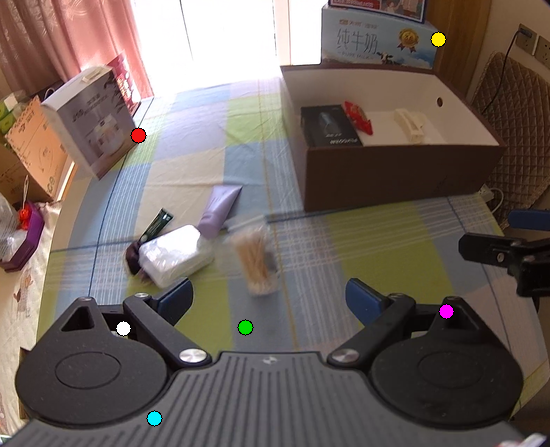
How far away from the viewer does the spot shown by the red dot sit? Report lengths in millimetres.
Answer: 479 mm
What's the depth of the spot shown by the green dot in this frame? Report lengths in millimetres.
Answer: 286 mm
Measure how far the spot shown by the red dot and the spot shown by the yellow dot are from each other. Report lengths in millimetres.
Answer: 699 mm
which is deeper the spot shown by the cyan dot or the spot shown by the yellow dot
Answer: the spot shown by the yellow dot
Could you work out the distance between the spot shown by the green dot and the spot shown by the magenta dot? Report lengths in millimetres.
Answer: 248 mm
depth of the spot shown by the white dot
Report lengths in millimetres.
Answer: 86 mm
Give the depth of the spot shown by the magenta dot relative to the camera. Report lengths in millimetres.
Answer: 75 mm
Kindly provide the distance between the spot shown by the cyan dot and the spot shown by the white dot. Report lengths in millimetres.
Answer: 62 mm
